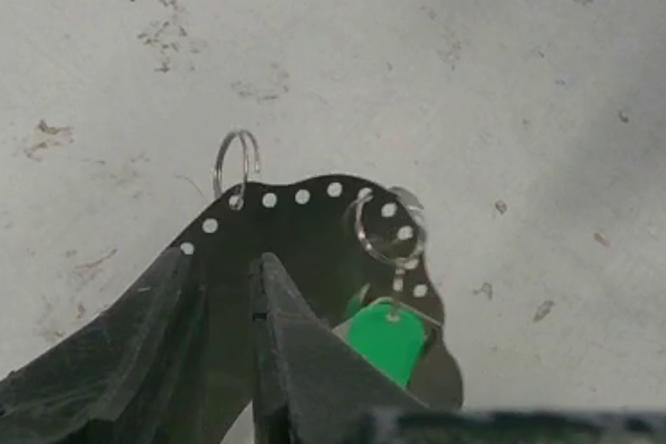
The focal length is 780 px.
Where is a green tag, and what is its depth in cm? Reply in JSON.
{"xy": [387, 330], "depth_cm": 22.3}
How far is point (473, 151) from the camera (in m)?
0.330
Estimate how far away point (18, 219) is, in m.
0.300
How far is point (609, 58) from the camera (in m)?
0.356
